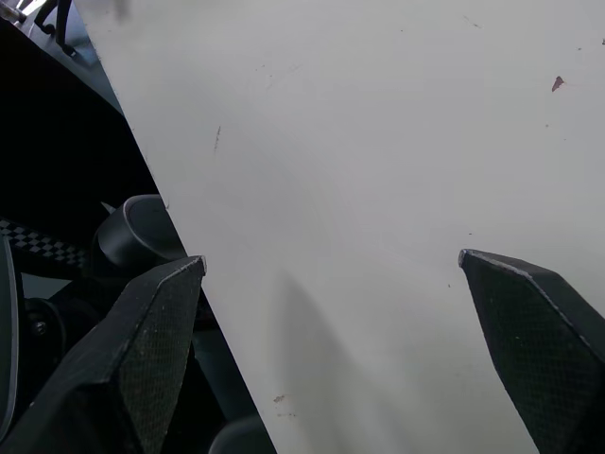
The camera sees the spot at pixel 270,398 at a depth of 13.3cm.
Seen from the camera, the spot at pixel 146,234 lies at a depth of 34.8cm.
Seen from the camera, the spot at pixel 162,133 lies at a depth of 21.3cm.
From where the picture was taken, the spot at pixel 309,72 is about 18.9cm away.
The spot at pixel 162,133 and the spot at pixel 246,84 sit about 5.8cm from each other.
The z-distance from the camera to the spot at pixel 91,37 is 30.1cm.
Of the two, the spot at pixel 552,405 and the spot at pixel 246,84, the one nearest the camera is the spot at pixel 552,405.
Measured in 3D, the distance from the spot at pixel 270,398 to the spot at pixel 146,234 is 26.2cm.
